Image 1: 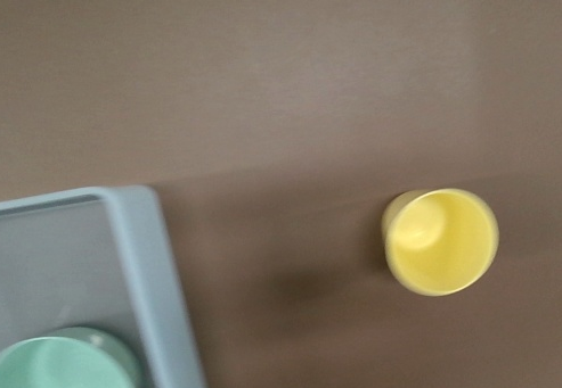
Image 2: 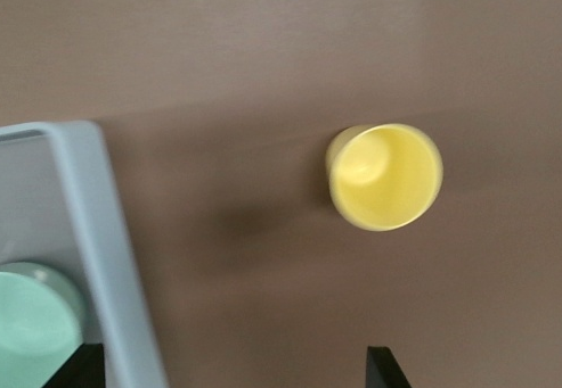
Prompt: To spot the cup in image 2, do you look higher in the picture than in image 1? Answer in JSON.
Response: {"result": "yes"}

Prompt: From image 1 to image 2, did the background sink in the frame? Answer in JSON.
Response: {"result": "no"}

